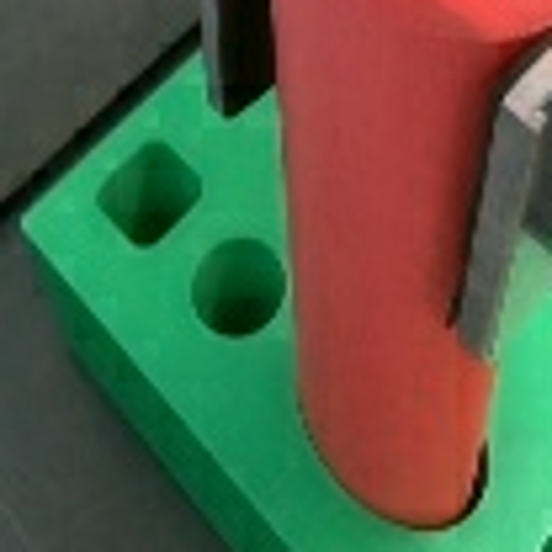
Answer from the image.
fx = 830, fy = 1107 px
The camera sees the spot at pixel (230, 55) at a depth of 15.8 centimetres.
The camera sees the spot at pixel (310, 151) at a depth of 14.1 centimetres.
The camera sees the spot at pixel (358, 289) at a depth of 15.2 centimetres.
The camera sees the spot at pixel (45, 544) at a depth of 26.1 centimetres.
The camera sees the spot at pixel (71, 103) at a depth of 33.3 centimetres.
